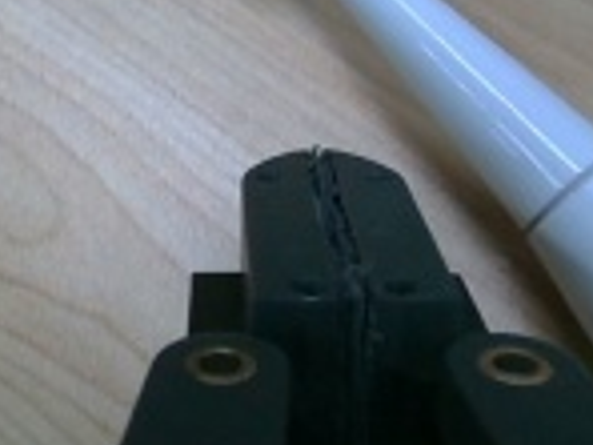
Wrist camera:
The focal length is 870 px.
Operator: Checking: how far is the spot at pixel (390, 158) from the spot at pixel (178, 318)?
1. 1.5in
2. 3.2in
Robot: 1.
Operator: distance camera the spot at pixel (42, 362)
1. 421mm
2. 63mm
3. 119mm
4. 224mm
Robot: 3.
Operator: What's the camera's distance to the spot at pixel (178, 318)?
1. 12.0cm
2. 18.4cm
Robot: 1.
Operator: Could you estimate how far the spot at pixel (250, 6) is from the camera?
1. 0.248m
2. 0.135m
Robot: 2.
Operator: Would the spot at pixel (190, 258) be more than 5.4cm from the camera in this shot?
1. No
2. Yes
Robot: 2.
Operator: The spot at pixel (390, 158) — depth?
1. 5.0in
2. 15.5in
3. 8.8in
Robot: 1.
